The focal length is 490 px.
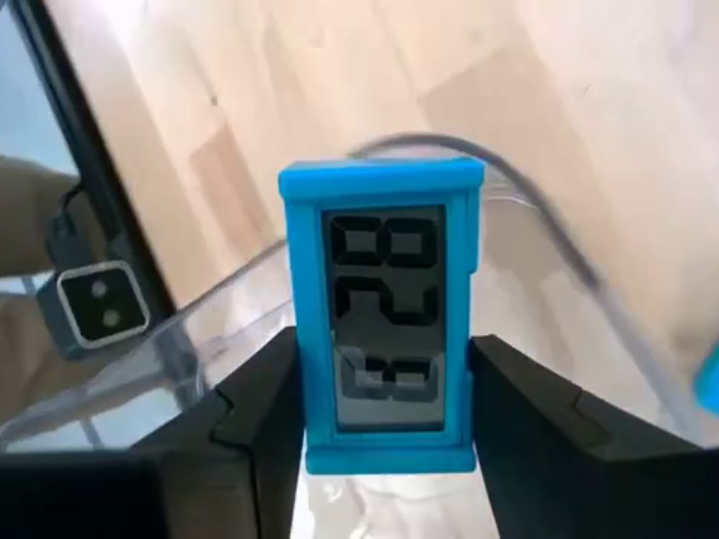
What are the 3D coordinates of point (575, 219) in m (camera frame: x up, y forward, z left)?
(0.019, 0.182, -0.080)

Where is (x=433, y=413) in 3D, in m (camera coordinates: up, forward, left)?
(-0.029, 0.097, -0.015)

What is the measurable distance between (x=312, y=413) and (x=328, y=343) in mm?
15

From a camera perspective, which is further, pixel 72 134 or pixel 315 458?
pixel 72 134

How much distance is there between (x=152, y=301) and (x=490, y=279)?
0.196 metres

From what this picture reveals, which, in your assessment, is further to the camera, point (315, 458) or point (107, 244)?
point (107, 244)

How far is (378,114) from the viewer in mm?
209

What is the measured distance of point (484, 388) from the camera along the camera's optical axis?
0.291 feet

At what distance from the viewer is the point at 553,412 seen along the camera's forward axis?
2.72 inches

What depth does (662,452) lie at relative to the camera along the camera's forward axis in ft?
0.192

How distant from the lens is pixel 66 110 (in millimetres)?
299

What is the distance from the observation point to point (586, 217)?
0.180 m

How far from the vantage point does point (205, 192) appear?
26.2cm

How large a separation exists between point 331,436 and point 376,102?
15.3 cm

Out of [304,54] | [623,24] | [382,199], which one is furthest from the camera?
[304,54]

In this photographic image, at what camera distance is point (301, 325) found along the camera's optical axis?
93 millimetres

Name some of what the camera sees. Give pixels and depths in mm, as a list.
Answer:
- digit display [382,301]: 93 mm

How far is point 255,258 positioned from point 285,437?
0.610ft
